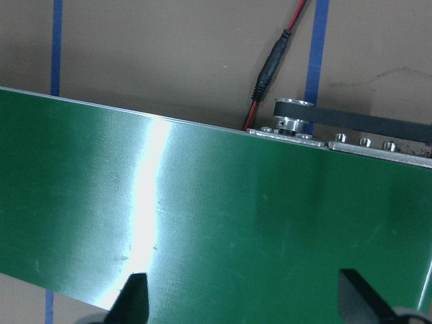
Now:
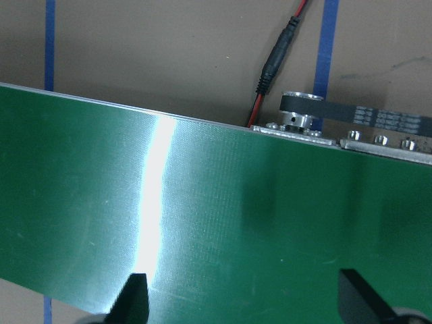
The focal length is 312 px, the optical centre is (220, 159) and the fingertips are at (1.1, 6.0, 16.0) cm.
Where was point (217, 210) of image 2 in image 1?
[212, 209]
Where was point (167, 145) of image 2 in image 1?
[162, 146]
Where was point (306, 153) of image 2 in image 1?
[298, 154]
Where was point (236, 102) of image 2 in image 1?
[233, 108]
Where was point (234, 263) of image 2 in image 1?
[229, 261]
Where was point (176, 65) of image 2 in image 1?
[175, 73]
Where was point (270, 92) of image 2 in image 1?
[264, 99]
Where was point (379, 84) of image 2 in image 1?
[365, 92]
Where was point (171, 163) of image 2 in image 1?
[165, 163]
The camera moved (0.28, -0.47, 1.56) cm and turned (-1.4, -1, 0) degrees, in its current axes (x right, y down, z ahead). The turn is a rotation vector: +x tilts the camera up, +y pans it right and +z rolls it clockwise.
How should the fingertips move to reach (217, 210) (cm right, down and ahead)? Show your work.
In image 1: (212, 209)
Lens distortion: small
Corrected for the turn = (212, 209) rotated by (1.4, 1, 0) degrees = (217, 201)
Shift in y = 201 − 210 = -9 px, too small to triangulate
Depth by eye ≈ 19.4 cm
Right of the camera = (x − centre x) × depth ÷ focal length = (217 − 220) × 19.4 ÷ 312 = -0.2 cm
Down from the camera = (y − centre y) × depth ÷ focal length = (210 − 159) × 19.4 ÷ 312 = 3.2 cm
Offset = (right, down, depth) − fingertips = (-0.2, 3.2, 19.4) − (1.1, 6.0, 16.0) = (-1.3, -2.8, 3.4) cm
Would the fingertips close on that exact spot? no
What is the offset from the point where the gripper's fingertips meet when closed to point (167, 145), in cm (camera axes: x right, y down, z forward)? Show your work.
In image 1: (162, 146)
Lens distortion: small
Corrected for the turn = (162, 146) rotated by (1.4, 1, 0) degrees = (168, 138)
Shift in y = 138 − 145 = -7 px, too small to triangulate
Depth by eye ≈ 19.8 cm
Right of the camera = (x − centre x) × depth ÷ focal length = (167 − 220) × 19.8 ÷ 312 = -3.4 cm
Down from the camera = (y − centre y) × depth ÷ focal length = (145 − 159) × 19.8 ÷ 312 = -0.9 cm
Offset = (right, down, depth) − fingertips = (-3.4, -0.9, 19.8) − (1.1, 6.0, 16.0) = (-4.5, -6.9, 3.8) cm
Would the fingertips close on that exact spot? no
